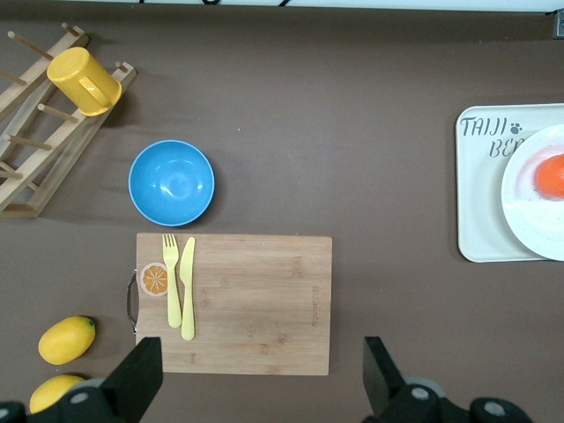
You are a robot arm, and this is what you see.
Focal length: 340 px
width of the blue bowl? 13.3 cm
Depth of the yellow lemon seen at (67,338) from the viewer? 54.2 cm
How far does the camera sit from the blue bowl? 57.2 cm
